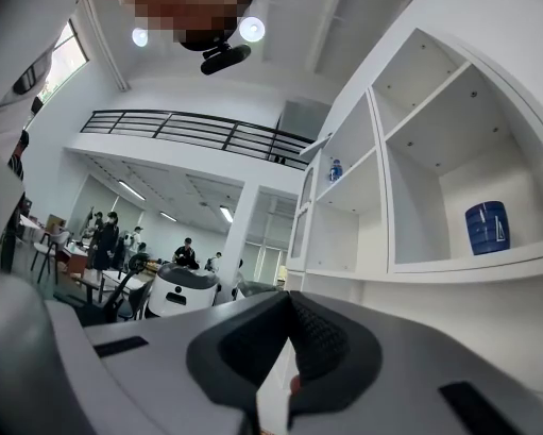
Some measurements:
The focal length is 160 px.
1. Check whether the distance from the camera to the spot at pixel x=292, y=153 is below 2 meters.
no
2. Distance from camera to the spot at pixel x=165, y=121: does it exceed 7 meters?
no
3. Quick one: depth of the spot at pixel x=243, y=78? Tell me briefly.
The spot at pixel x=243, y=78 is at a depth of 3.09 meters.
